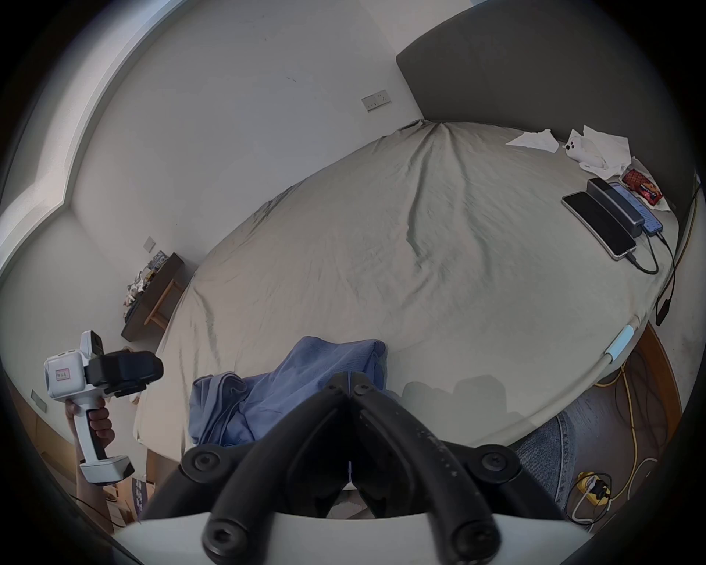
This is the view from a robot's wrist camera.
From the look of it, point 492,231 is 0.278 metres from the camera.
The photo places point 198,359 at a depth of 0.455 metres.
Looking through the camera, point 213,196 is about 1.229 metres away.
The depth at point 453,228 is 0.324 metres.
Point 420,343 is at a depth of 0.230 metres.
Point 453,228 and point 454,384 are 0.252 metres apart.
